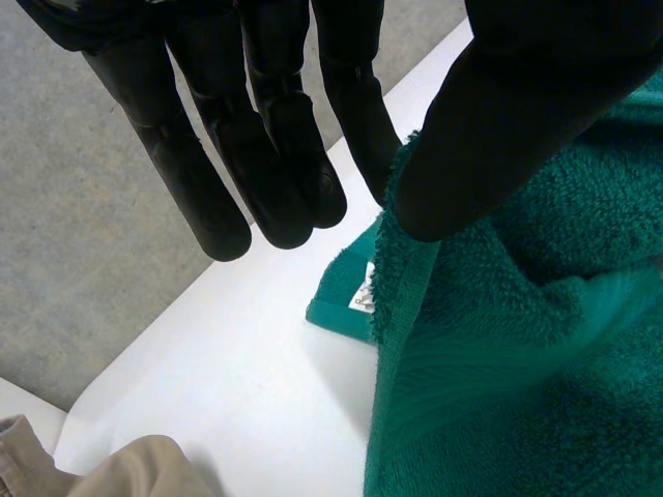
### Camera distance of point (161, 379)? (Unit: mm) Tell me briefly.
Close to 470 millimetres.

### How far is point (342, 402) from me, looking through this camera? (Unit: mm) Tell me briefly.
Maybe 259 millimetres.

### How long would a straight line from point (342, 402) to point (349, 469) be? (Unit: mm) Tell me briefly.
Close to 45 millimetres.

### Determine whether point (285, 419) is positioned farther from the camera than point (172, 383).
no

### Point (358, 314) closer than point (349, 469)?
no

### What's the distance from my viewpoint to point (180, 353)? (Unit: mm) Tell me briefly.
Somewhere near 488 millimetres.

